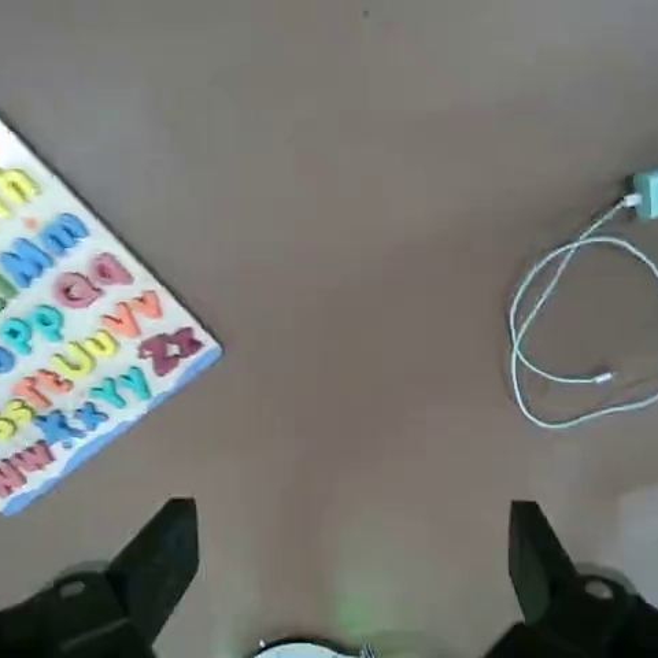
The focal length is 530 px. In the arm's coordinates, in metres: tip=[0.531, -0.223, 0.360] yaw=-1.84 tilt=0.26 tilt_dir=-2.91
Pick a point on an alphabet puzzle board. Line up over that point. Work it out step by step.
Alphabet puzzle board: pixel (67, 342)
Spot straight below the gripper: (332, 256)
Gap right in the image ≈ -0.249 m
Gap up in the image ≈ -0.072 m
Image right, in the arm's axes = (cos(yaw), sin(yaw)) = (cos(-1.84), sin(-1.84)) = (-0.266, -0.964)
Image up, in the arm's axes = (-sin(yaw), cos(yaw)) = (0.964, -0.266)
Move = gap right · image right + gap up · image up = -0.249 · (-0.266, -0.964) + (-0.072) · (0.964, -0.266) = (-0.003, 0.259) m
New position = tip + move = (0.531, -0.223) + (-0.003, 0.259) = (0.528, 0.036) m
Distance to move = √((-0.003)² + 0.259²) = 0.259 m
Lined up before moving (within 0.02 m)? 0.259 ≥ 0.02, so no
